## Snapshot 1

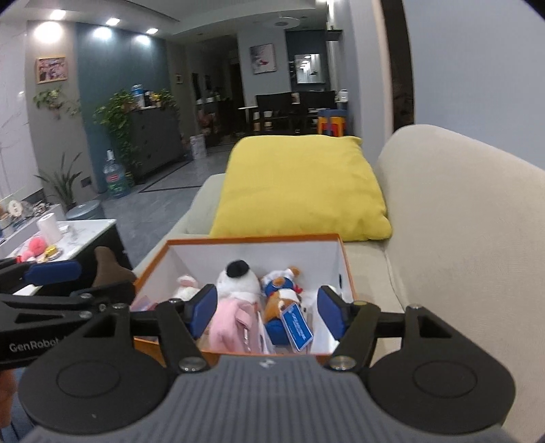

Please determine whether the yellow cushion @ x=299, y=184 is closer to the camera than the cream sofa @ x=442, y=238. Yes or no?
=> no
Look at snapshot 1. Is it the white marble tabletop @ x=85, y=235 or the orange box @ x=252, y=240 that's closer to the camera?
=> orange box
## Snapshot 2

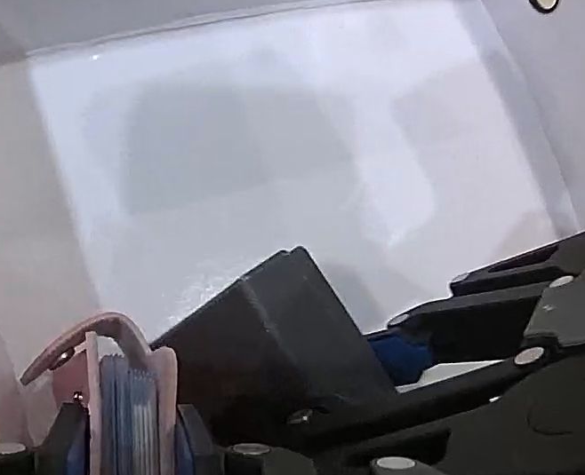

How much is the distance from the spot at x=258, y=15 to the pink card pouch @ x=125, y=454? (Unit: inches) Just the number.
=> 9.2
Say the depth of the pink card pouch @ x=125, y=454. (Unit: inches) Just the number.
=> 5.0
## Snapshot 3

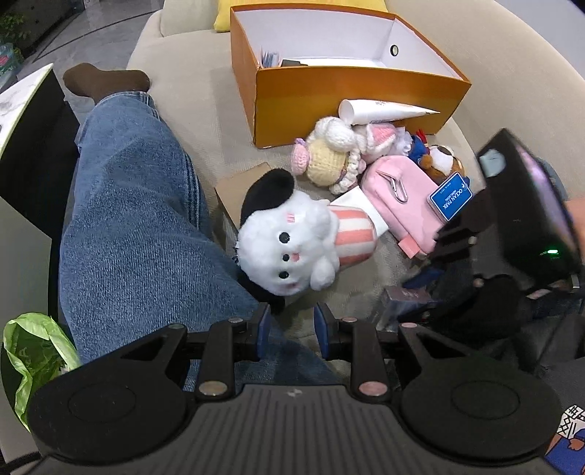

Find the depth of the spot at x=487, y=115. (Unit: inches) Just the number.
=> 14.7
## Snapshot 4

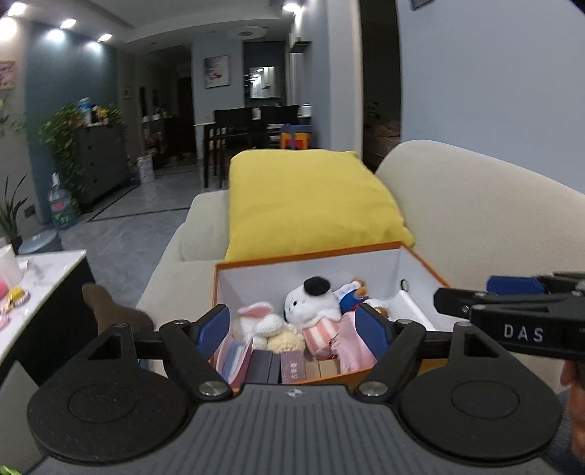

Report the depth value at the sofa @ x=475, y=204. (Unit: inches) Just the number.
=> 17.6
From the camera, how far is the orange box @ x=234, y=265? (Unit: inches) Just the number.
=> 14.9
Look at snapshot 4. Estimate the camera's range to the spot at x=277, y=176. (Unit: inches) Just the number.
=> 26.6
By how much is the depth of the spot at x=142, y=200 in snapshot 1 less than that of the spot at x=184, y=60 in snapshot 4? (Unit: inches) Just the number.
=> 68.5
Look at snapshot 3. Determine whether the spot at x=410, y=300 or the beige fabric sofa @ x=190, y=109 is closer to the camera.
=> spot at x=410, y=300
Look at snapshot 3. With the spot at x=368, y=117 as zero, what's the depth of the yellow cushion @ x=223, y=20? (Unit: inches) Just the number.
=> 6.7
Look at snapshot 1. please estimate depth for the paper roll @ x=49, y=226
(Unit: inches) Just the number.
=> 29.0
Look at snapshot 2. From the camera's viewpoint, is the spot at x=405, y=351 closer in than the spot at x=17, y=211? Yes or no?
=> yes
